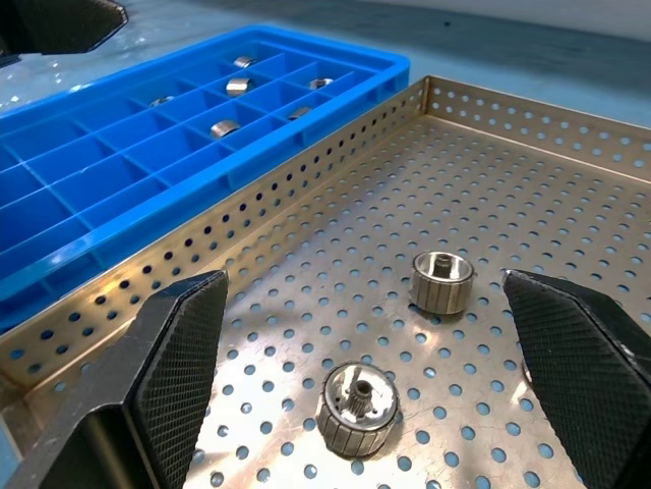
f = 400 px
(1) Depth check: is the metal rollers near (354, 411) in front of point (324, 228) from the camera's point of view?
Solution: Yes.
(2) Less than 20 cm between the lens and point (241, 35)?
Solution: No.
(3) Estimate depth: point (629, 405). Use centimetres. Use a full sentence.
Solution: Along the camera's viewing axis, point (629, 405) is 6.1 cm out.
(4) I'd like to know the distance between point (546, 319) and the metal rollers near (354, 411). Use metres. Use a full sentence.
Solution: The straight-line distance between point (546, 319) and the metal rollers near (354, 411) is 0.119 m.
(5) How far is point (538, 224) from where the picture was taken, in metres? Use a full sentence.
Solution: From the viewpoint of this photo, point (538, 224) is 0.292 m away.
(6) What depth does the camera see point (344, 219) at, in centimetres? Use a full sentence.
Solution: In this image, the depth of point (344, 219) is roughly 31.2 cm.
